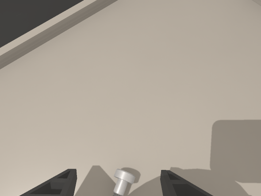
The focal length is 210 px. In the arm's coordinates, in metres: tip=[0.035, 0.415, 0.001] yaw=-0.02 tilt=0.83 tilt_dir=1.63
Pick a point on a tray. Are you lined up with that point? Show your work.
Tray: at (131, 107)
Where the gripper would land if it went straight down: (119, 175)
Error right in the picture ≈ 0.007 m
Error up in the picture ≈ 0.044 m
Picture right, in the arm's axes = (cos(yaw), sin(yaw)) = (cos(-0.02), sin(-0.02)) = (1.000, -0.020)
Picture up, in the arm's axes = (-sin(yaw), cos(yaw)) = (0.020, 1.000)
Move = error right × picture right + error up × picture up = 0.007 × (1.000, -0.020) + 0.044 × (0.020, 1.000) = (0.008, 0.044) m
New position = tip + move = (0.035, 0.415) + (0.008, 0.044) = (0.043, 0.459) m
Length of the move = √(0.008² + 0.044²) = 0.045 m
Lined up (within 0.02 m)? 0.045 ≥ 0.02, so no
